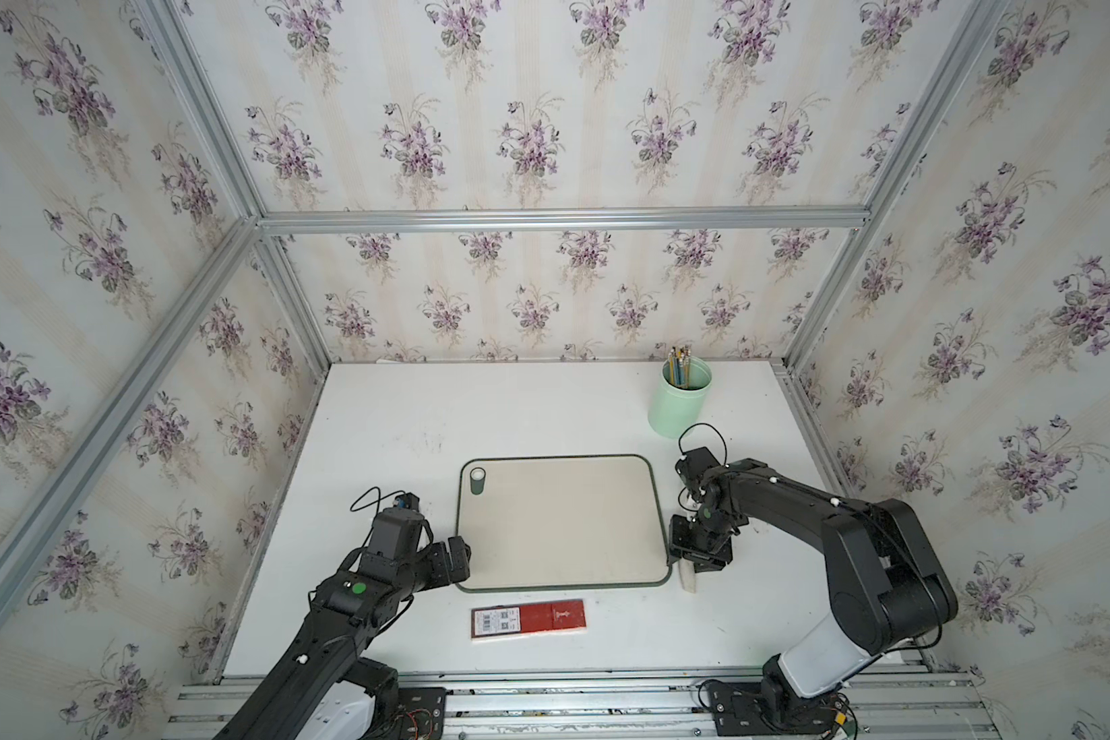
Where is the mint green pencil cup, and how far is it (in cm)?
(680, 396), 98.8 cm
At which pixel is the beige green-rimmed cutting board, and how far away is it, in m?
(553, 522), 0.945 m
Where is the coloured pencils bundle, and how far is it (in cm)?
(679, 359), 99.5 cm
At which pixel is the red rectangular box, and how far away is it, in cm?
(544, 617), 82.6 cm
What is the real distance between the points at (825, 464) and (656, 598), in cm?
50.5
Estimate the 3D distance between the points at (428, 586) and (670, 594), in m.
0.425
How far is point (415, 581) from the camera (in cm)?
68.5
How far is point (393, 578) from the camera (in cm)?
61.9
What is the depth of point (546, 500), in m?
0.976
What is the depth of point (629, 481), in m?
1.005
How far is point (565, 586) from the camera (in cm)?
86.3
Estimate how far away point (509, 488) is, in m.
0.994
